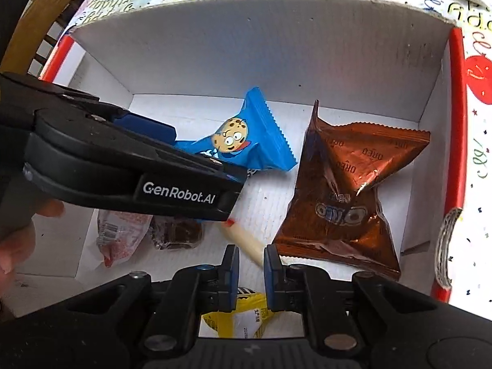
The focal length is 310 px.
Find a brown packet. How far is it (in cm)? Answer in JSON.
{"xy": [334, 219], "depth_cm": 16.8}
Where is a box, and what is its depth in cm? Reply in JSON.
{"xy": [182, 64], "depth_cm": 22.5}
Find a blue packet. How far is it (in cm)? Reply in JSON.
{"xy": [248, 140], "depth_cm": 19.8}
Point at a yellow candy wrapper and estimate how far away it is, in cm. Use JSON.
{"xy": [246, 322], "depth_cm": 17.3}
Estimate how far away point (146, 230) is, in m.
0.213
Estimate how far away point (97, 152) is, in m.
0.080
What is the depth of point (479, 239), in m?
0.170
